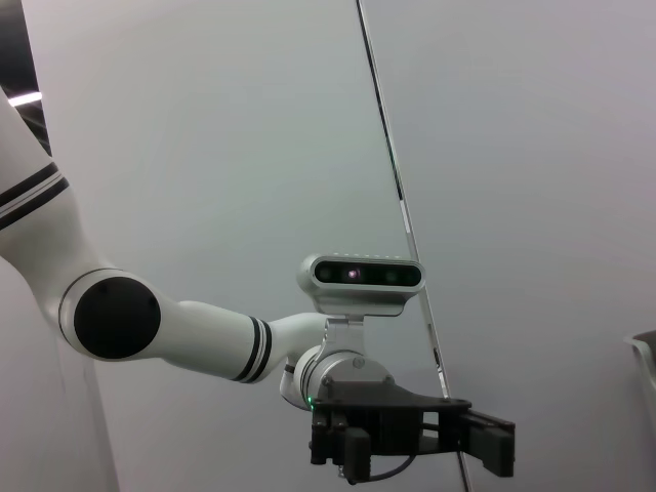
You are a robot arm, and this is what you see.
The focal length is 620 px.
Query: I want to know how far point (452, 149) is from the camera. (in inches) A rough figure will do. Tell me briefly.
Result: The distance between the lens and point (452, 149) is 26 inches.
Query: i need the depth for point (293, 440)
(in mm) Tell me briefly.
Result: Looking through the camera, point (293, 440) is about 643 millimeters away.
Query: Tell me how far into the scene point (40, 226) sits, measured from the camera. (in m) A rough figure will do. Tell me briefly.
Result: From the lens, point (40, 226) is about 0.39 meters away.
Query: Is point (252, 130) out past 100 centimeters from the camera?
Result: no
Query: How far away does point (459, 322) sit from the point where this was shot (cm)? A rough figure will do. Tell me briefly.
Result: From the viewpoint of this photo, point (459, 322) is 64 centimeters away.
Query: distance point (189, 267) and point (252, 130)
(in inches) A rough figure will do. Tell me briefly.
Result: From point (189, 267) to point (252, 130) it is 6 inches.
